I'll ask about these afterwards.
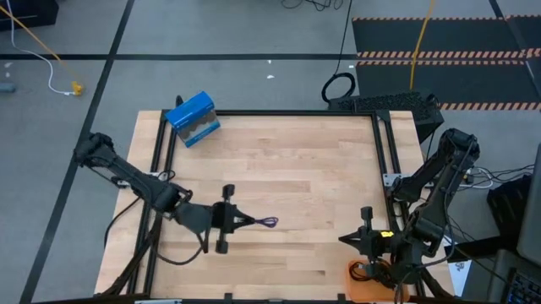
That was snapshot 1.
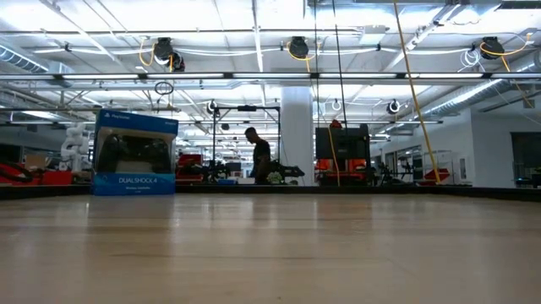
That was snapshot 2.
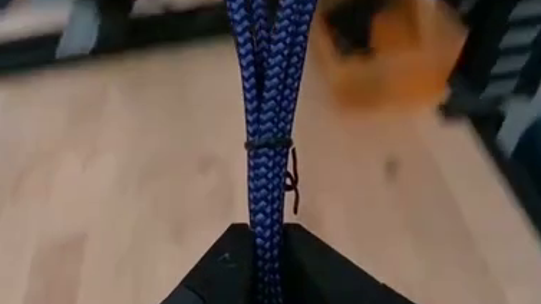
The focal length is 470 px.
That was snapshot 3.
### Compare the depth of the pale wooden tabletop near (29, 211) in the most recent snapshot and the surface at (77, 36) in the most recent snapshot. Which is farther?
the surface at (77, 36) in the most recent snapshot

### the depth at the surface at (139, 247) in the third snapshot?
roughly 15.5 in

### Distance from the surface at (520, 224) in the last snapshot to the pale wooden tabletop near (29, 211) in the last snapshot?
roughly 17.1 in

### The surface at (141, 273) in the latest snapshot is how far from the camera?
roughly 14.8 in

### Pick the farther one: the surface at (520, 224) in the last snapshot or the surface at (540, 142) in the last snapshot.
the surface at (540, 142) in the last snapshot

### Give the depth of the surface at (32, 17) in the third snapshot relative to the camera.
roughly 26.6 in

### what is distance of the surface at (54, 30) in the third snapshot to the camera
roughly 24.9 in

